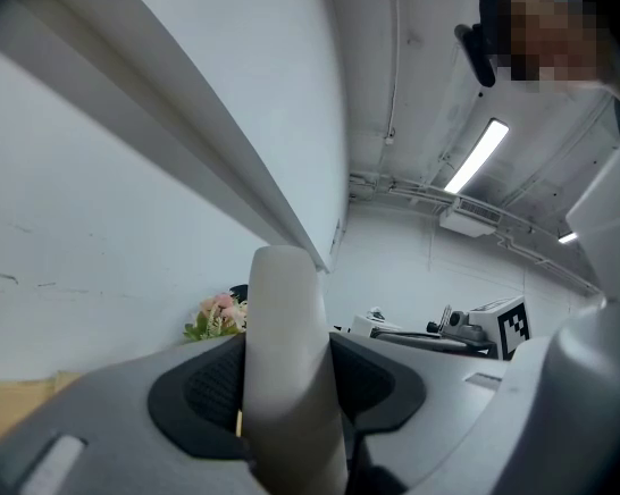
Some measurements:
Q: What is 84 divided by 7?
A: 12
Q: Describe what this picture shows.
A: A gripper with black pads is around a pale, rounded upright object in a white-walled room, with flowers and some equipment in the background.
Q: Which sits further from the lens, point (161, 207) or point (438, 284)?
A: Point (438, 284) is the farther one.
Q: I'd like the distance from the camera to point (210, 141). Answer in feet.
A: It's roughly 1.5 feet from the lens.
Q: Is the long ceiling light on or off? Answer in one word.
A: On
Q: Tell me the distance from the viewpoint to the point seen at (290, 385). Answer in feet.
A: The camera is 0.2 feet from the point seen at (290, 385).
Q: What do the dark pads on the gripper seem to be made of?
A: Black rubber or plastic
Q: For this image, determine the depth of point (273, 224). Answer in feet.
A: That's 3.5 feet.
